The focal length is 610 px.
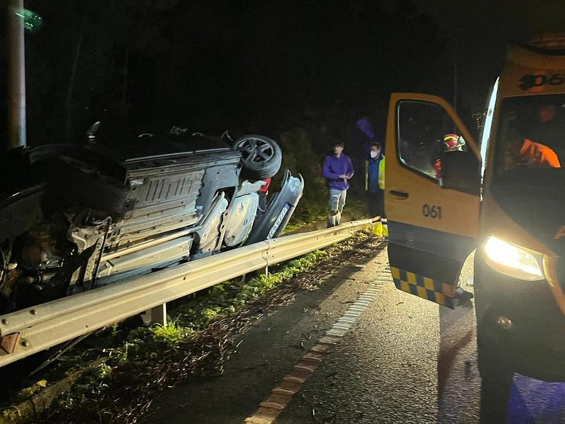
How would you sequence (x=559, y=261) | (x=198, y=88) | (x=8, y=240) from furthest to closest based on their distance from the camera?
(x=198, y=88) → (x=8, y=240) → (x=559, y=261)

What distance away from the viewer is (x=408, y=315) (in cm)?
575

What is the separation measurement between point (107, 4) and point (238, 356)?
18103 millimetres

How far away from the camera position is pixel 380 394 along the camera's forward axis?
396 centimetres

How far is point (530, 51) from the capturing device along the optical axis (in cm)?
427

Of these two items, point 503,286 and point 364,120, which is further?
point 364,120

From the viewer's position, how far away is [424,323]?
550 centimetres

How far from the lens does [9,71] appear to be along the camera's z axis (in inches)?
234

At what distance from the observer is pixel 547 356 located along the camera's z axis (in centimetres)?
333

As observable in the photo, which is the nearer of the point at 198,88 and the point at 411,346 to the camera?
the point at 411,346

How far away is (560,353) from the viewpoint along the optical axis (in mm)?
3292

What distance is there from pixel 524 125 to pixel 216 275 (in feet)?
9.69

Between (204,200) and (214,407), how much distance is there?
8.11ft

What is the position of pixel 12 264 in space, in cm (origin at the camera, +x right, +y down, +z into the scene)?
(-188, 36, 420)

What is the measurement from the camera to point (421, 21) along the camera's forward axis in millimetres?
30525

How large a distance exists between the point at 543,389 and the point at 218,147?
3461 mm

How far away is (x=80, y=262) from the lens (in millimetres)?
4530

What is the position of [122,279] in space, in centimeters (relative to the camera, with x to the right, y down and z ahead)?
(-135, 57, 509)

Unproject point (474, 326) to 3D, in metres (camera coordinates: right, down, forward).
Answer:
(1.69, 1.00, 5.39)

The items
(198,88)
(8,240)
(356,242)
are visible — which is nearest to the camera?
(8,240)

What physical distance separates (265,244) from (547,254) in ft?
12.4

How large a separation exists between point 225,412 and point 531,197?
2.33 metres

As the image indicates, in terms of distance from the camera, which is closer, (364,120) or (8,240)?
(8,240)
